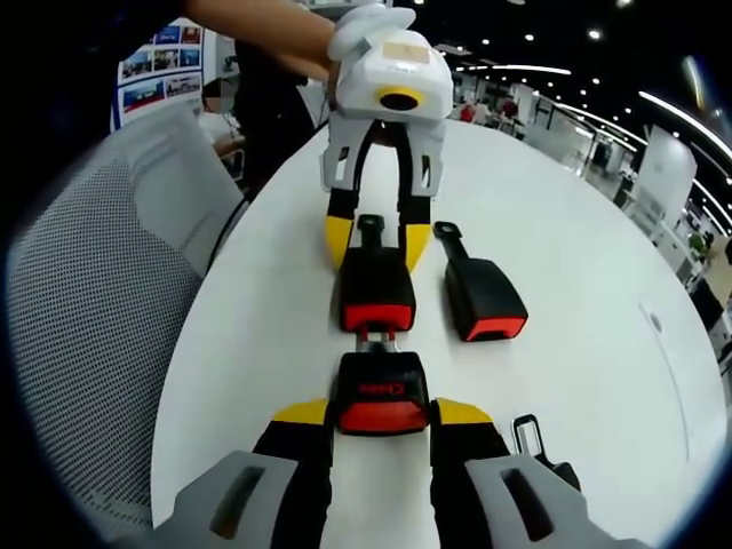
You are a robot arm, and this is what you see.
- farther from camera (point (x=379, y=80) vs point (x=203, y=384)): point (x=203, y=384)
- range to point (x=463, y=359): 16.6 cm
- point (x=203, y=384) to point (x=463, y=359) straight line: 19.6 cm
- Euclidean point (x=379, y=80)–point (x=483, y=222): 25.3 cm
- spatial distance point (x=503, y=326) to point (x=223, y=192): 35.6 cm
